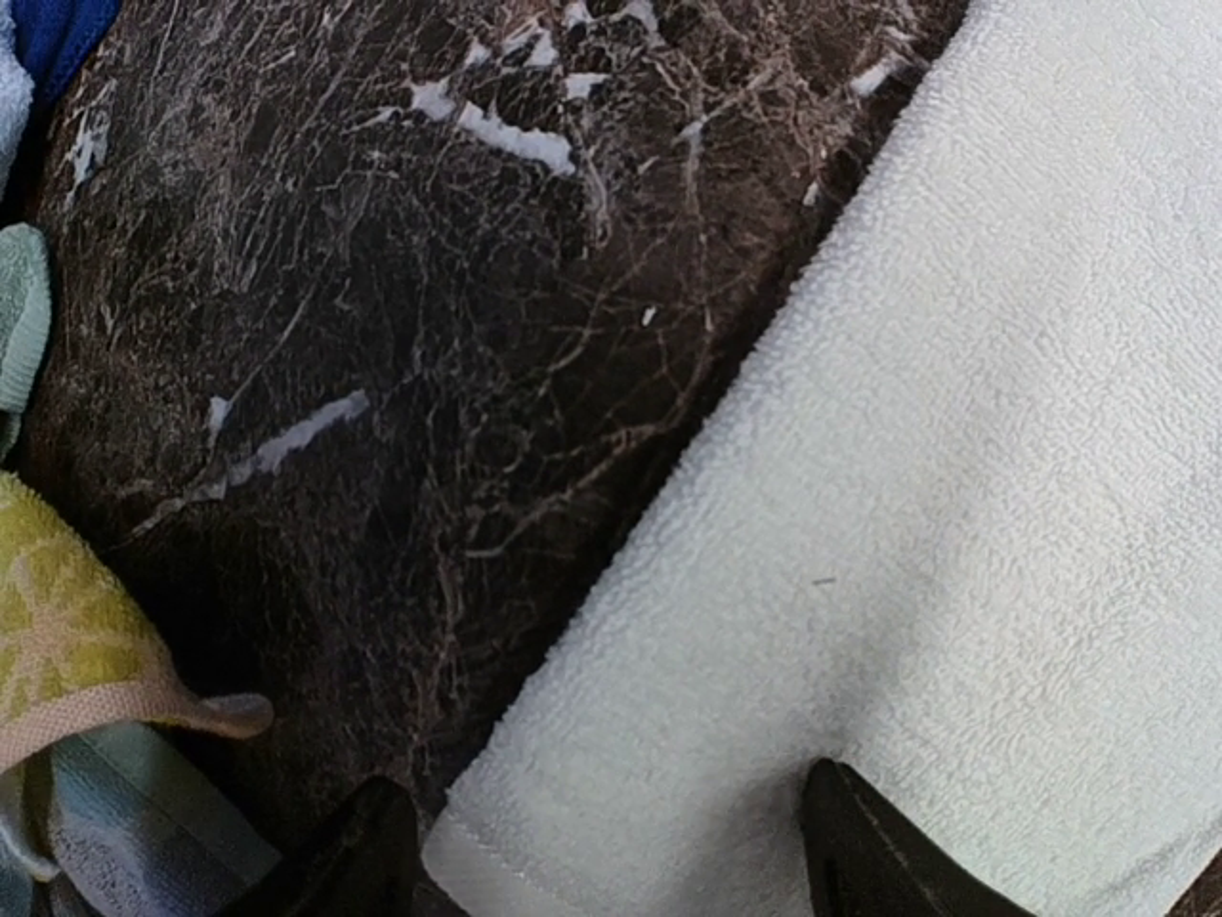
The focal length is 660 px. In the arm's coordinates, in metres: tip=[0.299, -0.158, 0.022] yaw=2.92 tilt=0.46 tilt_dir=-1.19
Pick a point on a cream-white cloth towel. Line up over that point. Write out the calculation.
Cream-white cloth towel: at (927, 562)
Where the gripper would land: (610, 808)
Gap right in the picture: about 0.046 m
Gap up in the picture: about 0.039 m
Picture right, in the arm's axes = (cos(yaw), sin(yaw)) = (cos(2.92), sin(2.92)) = (-0.976, 0.220)
Picture up, in the arm's axes = (-sin(yaw), cos(yaw)) = (-0.220, -0.976)
Move = gap right * picture right + gap up * picture up = 0.046 * (-0.976, 0.220) + 0.039 * (-0.220, -0.976) = (-0.053, -0.028) m
New position = tip + move = (0.299, -0.158) + (-0.053, -0.028) = (0.246, -0.186) m
Length of the move = sqrt((-0.053)^2 + (-0.028)^2) = 0.060 m
Lined up already (within 0.02 m)? 0.060 >= 0.02, so no
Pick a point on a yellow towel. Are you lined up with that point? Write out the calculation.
Yellow towel: at (86, 663)
Where the gripper would land: (610, 808)
Gap right in the picture: about -0.090 m
Gap up in the picture: about 0.019 m
Picture right, in the arm's axes = (cos(yaw), sin(yaw)) = (cos(2.92), sin(2.92)) = (-0.976, 0.220)
Picture up, in the arm's axes = (-sin(yaw), cos(yaw)) = (-0.220, -0.976)
Move = gap right * picture right + gap up * picture up = -0.090 * (-0.976, 0.220) + 0.019 * (-0.220, -0.976) = (0.084, -0.038) m
New position = tip + move = (0.299, -0.158) + (0.084, -0.038) = (0.383, -0.196) m
Length of the move = sqrt(0.084^2 + (-0.038)^2) = 0.092 m
Lined up (within 0.02 m)? 0.092 >= 0.02, so no
